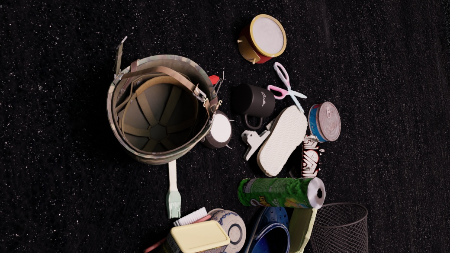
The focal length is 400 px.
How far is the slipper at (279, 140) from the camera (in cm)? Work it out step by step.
Edge pixels: (302, 113), (261, 170)
True size across the view: about 19.9 cm
Size in pixels = sqrt((302 - 261)^2 + (170 - 113)^2) = 70 px
Distance from the camera = focal length * true size / size in pixels = 400 * 19.9 / 70 = 113.7 cm
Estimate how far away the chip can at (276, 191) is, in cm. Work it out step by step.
Edge pixels: (237, 193), (325, 193)
True size across the view: about 21.1 cm
Size in pixels = 325 - 237 = 88 px
Distance from the camera = focal length * true size / size in pixels = 400 * 21.1 / 88 = 95.9 cm
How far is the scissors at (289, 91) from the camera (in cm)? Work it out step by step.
Edge pixels: (274, 62), (303, 112)
True size across the view: about 17.0 cm
Size in pixels = sqrt((303 - 274)^2 + (112 - 62)^2) = 58 px
Distance from the camera = focal length * true size / size in pixels = 400 * 17.0 / 58 = 117.2 cm
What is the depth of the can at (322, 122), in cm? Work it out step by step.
Edge pixels: (324, 102), (324, 141)
True size across the view: about 13.1 cm
Size in pixels = 141 - 102 = 39 px
Distance from the camera = focal length * true size / size in pixels = 400 * 13.1 / 39 = 134.4 cm
